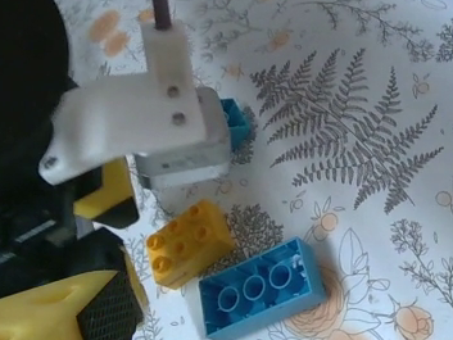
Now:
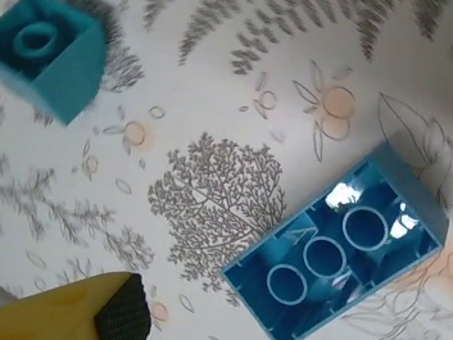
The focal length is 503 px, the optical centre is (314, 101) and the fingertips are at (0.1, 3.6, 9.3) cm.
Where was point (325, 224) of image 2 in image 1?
[265, 269]
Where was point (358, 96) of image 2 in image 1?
[339, 223]
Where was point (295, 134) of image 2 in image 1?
[299, 226]
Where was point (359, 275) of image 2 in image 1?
[265, 300]
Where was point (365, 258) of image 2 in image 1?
[271, 292]
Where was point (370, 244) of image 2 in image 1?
[277, 284]
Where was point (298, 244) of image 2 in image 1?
[244, 276]
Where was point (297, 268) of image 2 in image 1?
[237, 290]
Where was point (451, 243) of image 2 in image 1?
[338, 322]
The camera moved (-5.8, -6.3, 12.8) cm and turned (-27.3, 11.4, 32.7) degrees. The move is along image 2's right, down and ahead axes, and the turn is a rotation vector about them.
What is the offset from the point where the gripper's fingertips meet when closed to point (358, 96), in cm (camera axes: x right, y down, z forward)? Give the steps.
Same point in image 1: (339, 223)
Lens distortion: small
Without the rotation = (339, 223) rotated by (27.3, -11.4, -32.7) degrees = (236, -13)
Parallax in x = 236 − 358 = -122 px
Pixels from centre = 236 − 314 = -78 px
Depth = (focal length × move right − pixels from centre × move ahead) ÷ parallax = (503 × (-5.8) − (-78) × 12.8) ÷ (-122) = (-2917.4 − (-998.4)) ÷ (-122) = -1919 ÷ (-122) = 15.7 cm
Right of the camera = (x − centre x) × depth ÷ focal length = (358 − 314) × 15.7 ÷ 503 = 1.4 cm
Down from the camera = (y − centre y) × depth ÷ focal length = (96 − 101) × 15.7 ÷ 503 = -0.2 cm
From the fingertips = (right, down, depth) − fingertips = (1.4, -0.2, 15.7) − (0.1, 3.6, 9.3) = (1.3, -3.8, 6.4) cm
Between the fingers? no
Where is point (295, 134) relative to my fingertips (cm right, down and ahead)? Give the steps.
Same point in image 1: (299, 226)
Lens distortion: small
Without the rotation = (299, 226) rotated by (27.3, -11.4, -32.7) degrees = (204, 11)
Parallax in y = 11 − 134 = -123 px
Pixels from centre = 11 − 101 = -90 px
Depth = (focal length × move down − pixels from centre × move ahead) ÷ parallax = (503 × (-6.3) − (-90) × 12.8) ÷ (-123) = (-3168.9 − (-1152)) ÷ (-123) = -2016.9 ÷ (-123) = 16.4 cm
Right of the camera = (x − centre x) × depth ÷ focal length = (295 − 314) × 16.4 ÷ 503 = -0.6 cm
Down from the camera = (y − centre y) × depth ÷ focal length = (134 − 101) × 16.4 ÷ 503 = 1.1 cm
From the fingertips = (right, down, depth) − fingertips = (-0.6, 1.1, 16.4) − (0.1, 3.6, 9.3) = (-0.7, -2.5, 7.1) cm
Between the fingers? no
